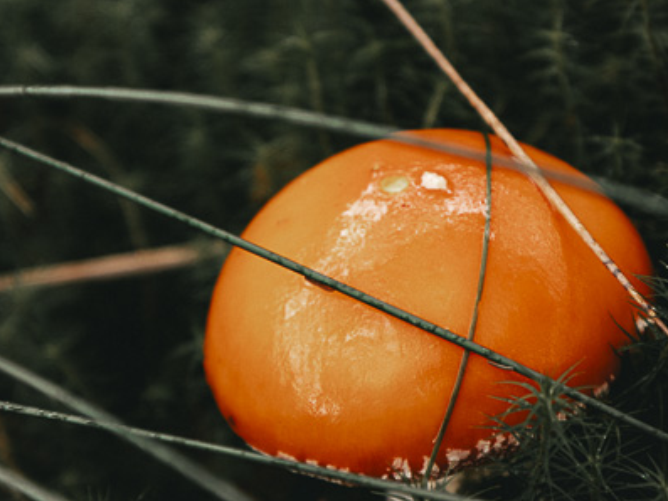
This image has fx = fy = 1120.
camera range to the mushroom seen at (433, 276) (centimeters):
11.7
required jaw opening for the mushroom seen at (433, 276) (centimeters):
4.3
